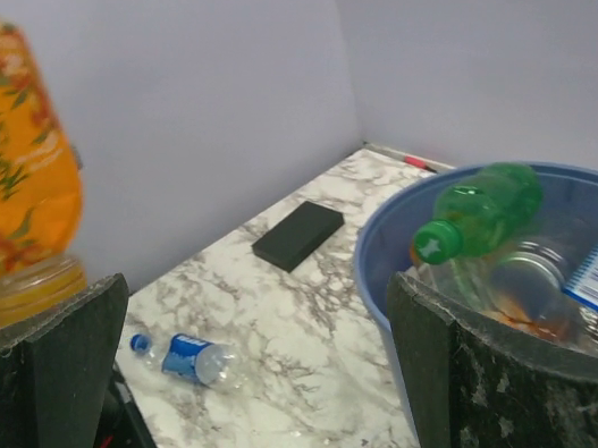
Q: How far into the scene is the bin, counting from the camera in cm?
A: 38.6 centimeters
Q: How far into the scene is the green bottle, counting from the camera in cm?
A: 34.2 centimeters
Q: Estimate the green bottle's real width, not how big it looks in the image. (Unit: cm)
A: 5.9 centimeters
